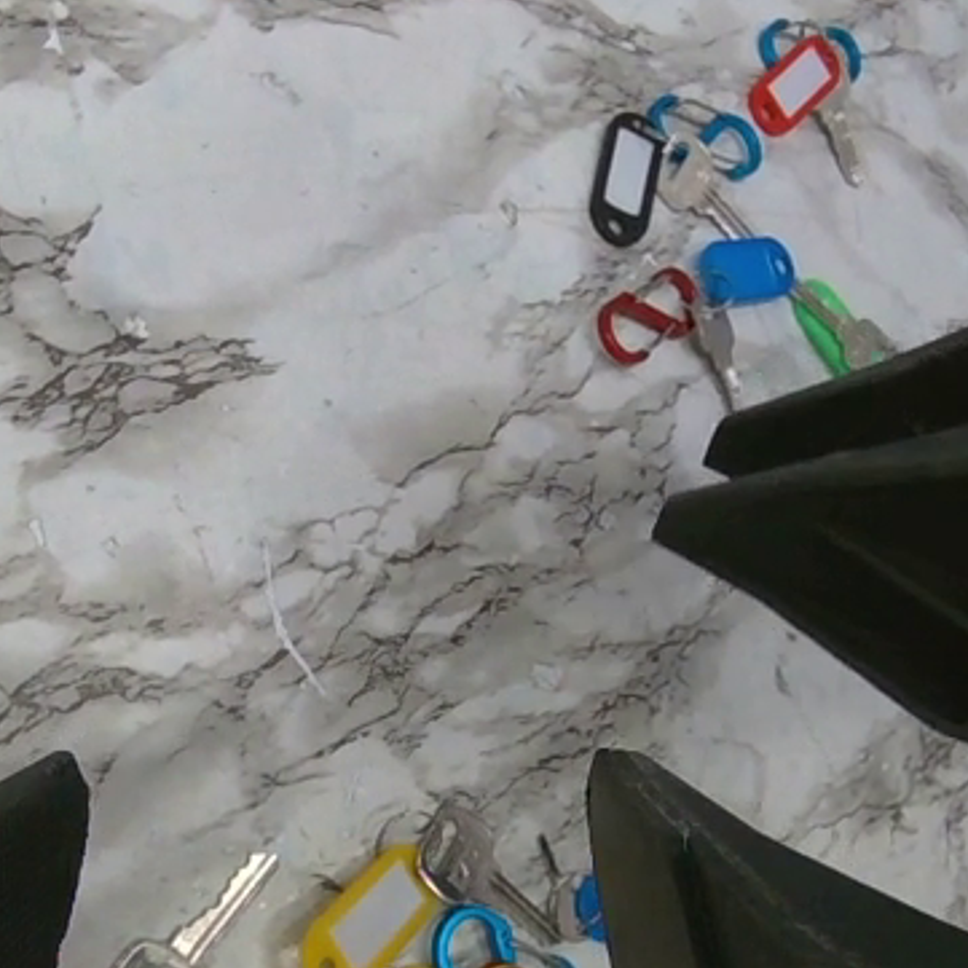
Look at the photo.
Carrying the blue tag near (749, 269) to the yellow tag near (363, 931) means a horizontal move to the left in the frame.
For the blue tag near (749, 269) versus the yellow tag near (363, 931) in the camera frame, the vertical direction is up.
